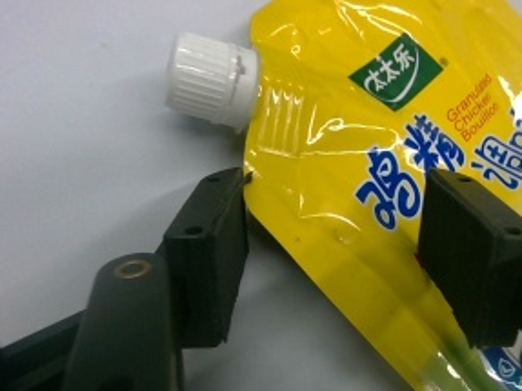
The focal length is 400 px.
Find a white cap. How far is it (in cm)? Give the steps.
Location: (211, 68)
Edge pixels: (167, 67), (257, 93)
Size in the image = √((257 - 167)² + (93 - 67)²) = 94 px
Physical size ≈ 2.4 cm
Distance from the camera = focal length · physical size / size in the image = 400 · 2.4 / 94 = 10.2 cm
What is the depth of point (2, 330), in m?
0.08
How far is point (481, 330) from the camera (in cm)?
7.9
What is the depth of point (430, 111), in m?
0.12
